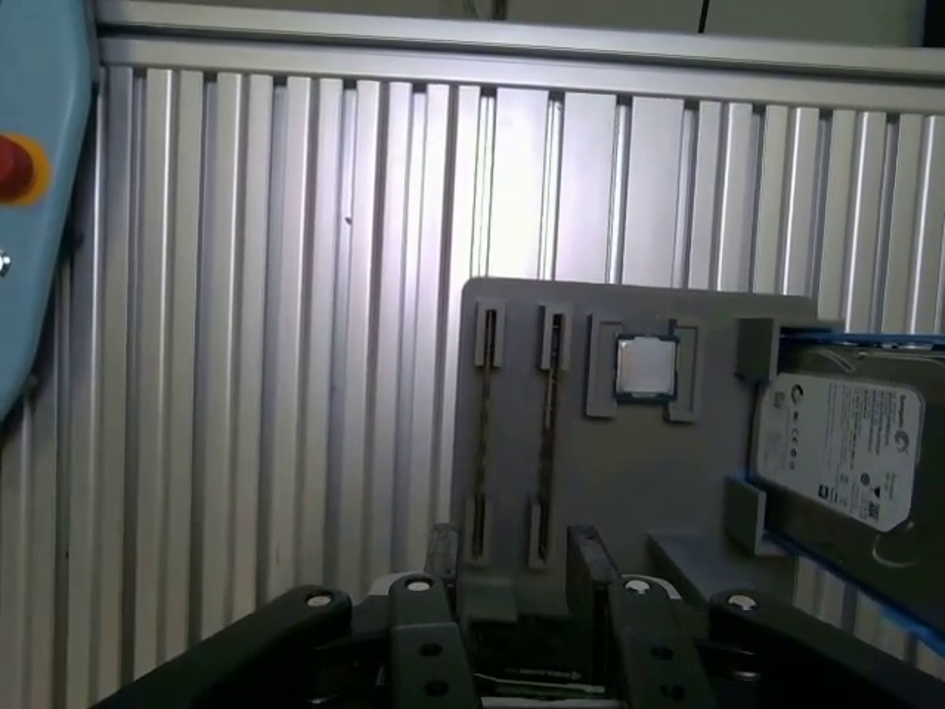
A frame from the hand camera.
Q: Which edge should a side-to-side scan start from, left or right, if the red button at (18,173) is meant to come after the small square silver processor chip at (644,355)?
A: Right.
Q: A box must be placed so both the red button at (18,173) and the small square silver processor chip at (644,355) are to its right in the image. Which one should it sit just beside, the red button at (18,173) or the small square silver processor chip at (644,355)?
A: The red button.
